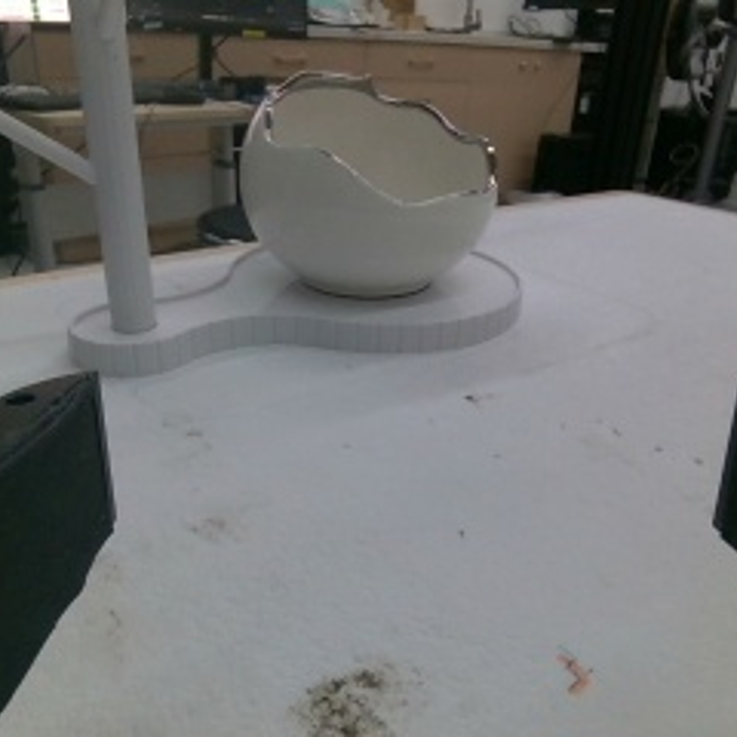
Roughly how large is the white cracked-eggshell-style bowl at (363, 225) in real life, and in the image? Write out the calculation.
True span ≈ 12.3 cm
Edge pixels: (247, 140), (474, 242)
Span in pixels = √((474 − 247)² + (242 − 140)²) = 249 px
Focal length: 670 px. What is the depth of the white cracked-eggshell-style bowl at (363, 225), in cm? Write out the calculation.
Depth = focal length × true span ÷ span in pixels = 670 × 12.3 ÷ 249 = 33.1 cm
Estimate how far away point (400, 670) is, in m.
0.159
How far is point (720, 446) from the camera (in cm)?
25.4
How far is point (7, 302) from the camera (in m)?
0.367
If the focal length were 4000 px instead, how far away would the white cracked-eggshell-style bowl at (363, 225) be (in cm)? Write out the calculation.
Depth = focal length × true span ÷ span in pixels = 4000 × 12.3 ÷ 249 = 197.6 cm
